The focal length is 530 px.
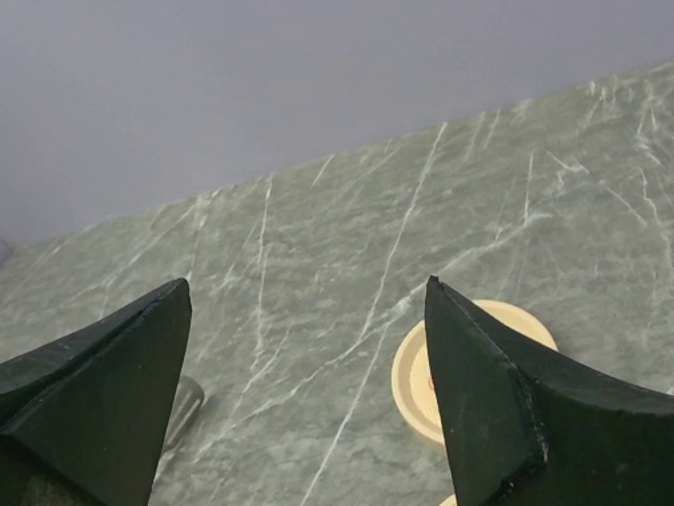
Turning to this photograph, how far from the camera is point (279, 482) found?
389 mm

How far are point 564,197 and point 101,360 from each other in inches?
17.75

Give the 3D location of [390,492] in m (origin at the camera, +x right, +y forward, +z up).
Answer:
(0.035, 0.350, -0.156)

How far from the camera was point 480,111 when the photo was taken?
0.612 metres

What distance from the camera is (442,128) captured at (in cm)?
62.1

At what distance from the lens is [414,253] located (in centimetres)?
49.4

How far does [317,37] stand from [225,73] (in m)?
0.128

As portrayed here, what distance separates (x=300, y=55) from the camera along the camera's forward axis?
602 millimetres

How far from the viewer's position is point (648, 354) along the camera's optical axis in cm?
34.3

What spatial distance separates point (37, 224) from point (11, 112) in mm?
223

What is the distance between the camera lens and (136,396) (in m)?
0.108

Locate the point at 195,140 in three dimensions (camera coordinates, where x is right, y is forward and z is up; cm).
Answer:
(-19.6, 71.0, 15.5)

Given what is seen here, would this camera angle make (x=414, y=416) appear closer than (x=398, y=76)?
Yes

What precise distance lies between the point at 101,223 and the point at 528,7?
0.688 m

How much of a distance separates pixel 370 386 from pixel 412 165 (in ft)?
0.909

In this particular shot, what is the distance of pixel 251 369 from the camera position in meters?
0.478

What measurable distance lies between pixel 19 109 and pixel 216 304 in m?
0.445

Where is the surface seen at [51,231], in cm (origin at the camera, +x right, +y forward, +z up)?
(-49.5, 89.0, 3.8)

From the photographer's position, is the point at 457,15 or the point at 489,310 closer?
the point at 489,310

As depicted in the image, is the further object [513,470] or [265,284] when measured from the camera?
[265,284]

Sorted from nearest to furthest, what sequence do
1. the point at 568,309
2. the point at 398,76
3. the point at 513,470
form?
the point at 513,470 < the point at 568,309 < the point at 398,76

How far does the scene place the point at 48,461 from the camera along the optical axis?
7.5 centimetres

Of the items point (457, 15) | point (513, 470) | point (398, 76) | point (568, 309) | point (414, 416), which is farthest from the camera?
point (398, 76)
